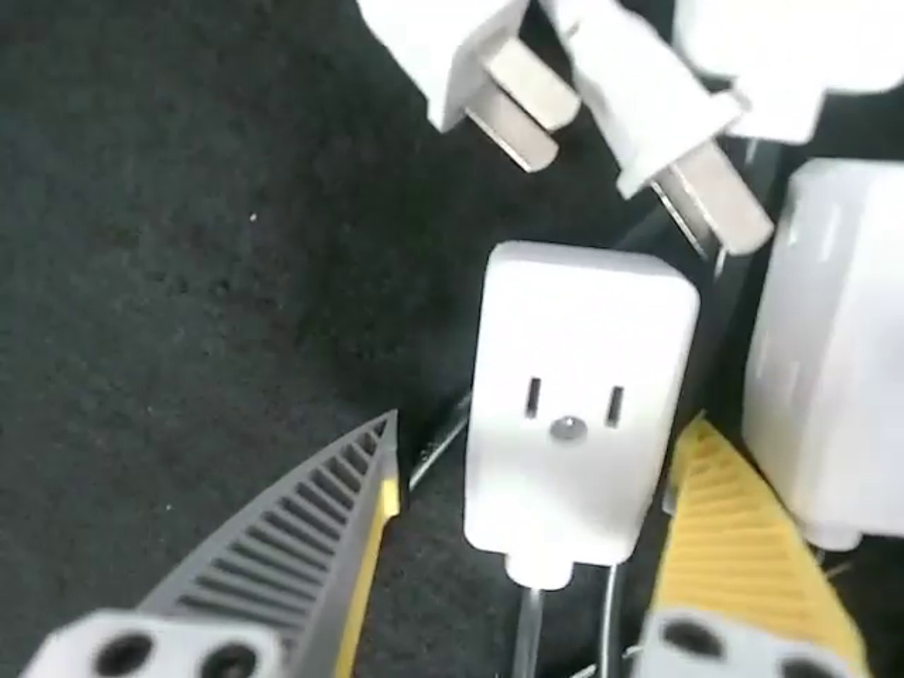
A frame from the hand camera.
Input: Give the true size of the outlet socket along its longest axis. Answer in a sentence.
Output: From one end to the other, the outlet socket is roughly 6.6 centimeters.
Input: Determine the physical width of the outlet socket. Tell me briefly.
Output: Edge to edge, the outlet socket spans 3.5 centimeters.
Input: the black cloth vs the outlet socket, which is further away
Answer in a sentence.
Output: Ranking the black cloth and the outlet socket by depth, the farther comes out as the black cloth.
